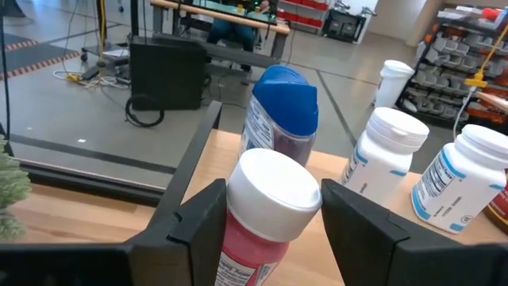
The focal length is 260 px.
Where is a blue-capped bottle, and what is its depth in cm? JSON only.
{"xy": [281, 119], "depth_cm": 17.1}
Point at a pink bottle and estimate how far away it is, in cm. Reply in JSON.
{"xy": [274, 195], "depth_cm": 9.2}
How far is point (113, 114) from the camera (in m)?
2.077
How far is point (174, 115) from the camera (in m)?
2.236
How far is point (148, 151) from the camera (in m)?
1.782
